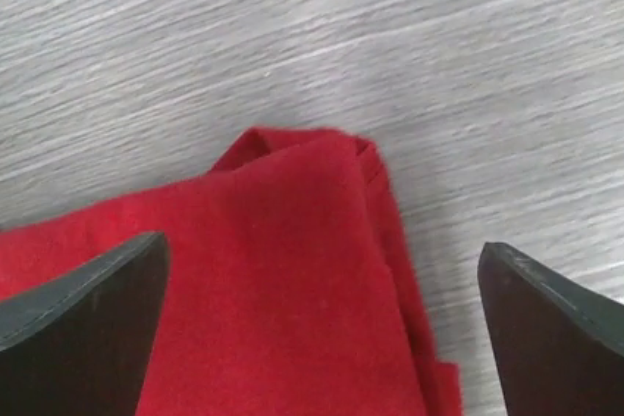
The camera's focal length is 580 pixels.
How far should the hand move laterally to line up with the red fabric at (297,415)? Answer in a sentence. That's 0.007 metres left.
